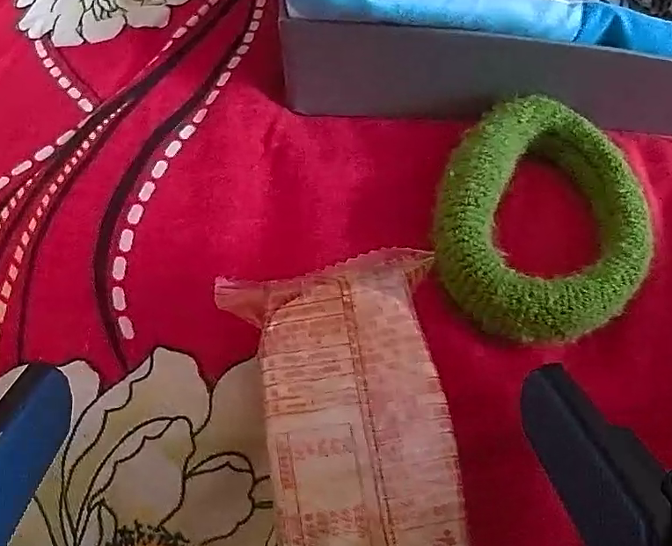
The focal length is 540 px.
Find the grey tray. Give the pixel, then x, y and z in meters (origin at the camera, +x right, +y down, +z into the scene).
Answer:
(484,83), at (0.050, -0.061, 0.167)

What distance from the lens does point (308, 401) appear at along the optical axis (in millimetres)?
113

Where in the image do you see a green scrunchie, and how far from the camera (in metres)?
(529,316), 0.134 metres

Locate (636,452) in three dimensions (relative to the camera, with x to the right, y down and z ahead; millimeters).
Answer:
(52, 33, 81)

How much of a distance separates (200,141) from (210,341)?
0.07 m

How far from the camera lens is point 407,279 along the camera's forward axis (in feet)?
0.45

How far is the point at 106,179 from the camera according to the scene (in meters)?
0.15

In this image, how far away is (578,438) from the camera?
9.0 centimetres

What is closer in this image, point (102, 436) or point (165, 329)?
point (102, 436)

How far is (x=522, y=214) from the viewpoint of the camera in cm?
16.1

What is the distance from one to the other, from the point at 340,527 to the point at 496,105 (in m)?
0.14

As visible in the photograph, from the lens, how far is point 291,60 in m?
0.16

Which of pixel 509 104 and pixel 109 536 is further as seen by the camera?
pixel 509 104

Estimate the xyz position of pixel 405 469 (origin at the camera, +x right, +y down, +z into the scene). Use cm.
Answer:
(1.4, 4.0, 10.4)

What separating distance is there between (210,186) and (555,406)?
0.375 ft

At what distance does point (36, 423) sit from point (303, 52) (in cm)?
12.8

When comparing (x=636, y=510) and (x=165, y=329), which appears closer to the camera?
(x=636, y=510)

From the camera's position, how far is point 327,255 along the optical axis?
6.07 inches

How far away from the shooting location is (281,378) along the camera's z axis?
0.381 ft
